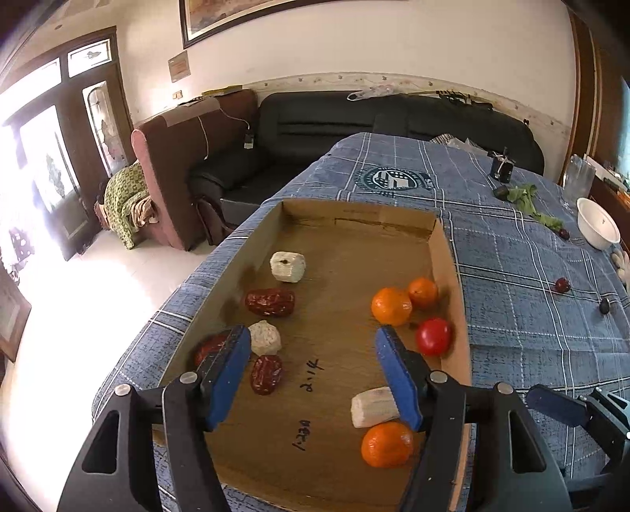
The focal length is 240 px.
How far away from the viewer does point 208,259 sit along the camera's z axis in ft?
0.92

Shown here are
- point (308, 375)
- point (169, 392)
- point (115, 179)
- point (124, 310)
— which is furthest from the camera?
point (115, 179)

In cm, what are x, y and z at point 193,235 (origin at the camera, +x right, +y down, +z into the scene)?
(-80.2, -19.6, 146.2)

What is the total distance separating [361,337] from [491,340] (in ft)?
0.43

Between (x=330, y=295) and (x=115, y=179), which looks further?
(x=115, y=179)

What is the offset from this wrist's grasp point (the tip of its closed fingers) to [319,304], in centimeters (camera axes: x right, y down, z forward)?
(0.6, 0.1, 8.9)

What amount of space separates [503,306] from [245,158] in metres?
1.45

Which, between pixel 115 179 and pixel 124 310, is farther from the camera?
pixel 115 179

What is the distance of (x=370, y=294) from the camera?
0.22 m

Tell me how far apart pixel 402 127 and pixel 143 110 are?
2.90 meters

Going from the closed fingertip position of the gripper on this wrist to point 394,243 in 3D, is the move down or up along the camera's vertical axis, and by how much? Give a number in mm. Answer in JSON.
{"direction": "up", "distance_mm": 61}

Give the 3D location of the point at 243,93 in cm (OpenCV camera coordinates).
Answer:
(-50.2, -122.8, 135.8)

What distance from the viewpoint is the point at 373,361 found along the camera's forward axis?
0.17 m

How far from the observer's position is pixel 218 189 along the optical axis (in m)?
1.20

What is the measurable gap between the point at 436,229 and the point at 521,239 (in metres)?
0.18

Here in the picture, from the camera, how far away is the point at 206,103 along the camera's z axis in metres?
1.13

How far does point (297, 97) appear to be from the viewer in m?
1.27

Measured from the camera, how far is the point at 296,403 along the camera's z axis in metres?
0.15

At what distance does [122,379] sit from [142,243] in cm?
195.0

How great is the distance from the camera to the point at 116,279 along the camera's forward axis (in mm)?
1370

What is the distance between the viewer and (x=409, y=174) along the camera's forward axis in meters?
0.42

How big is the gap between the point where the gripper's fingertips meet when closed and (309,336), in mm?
69

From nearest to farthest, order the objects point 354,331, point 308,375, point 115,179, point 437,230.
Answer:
point 308,375
point 354,331
point 437,230
point 115,179

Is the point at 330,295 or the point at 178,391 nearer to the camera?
the point at 178,391

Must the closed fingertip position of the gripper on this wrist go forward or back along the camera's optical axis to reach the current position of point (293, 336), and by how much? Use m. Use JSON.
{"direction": "forward", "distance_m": 0.064}

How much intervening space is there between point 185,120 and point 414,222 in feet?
4.50

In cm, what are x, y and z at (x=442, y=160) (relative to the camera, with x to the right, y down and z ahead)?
(31.7, -25.8, 49.6)
